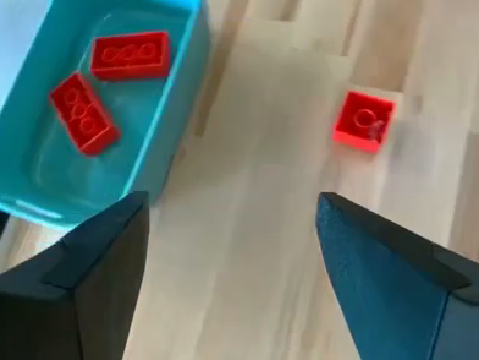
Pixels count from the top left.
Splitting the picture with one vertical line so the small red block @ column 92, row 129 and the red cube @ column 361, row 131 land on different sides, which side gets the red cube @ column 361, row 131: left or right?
Right
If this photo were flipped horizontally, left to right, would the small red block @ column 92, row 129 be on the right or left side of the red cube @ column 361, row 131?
Right
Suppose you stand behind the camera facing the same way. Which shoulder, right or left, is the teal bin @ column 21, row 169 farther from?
Right
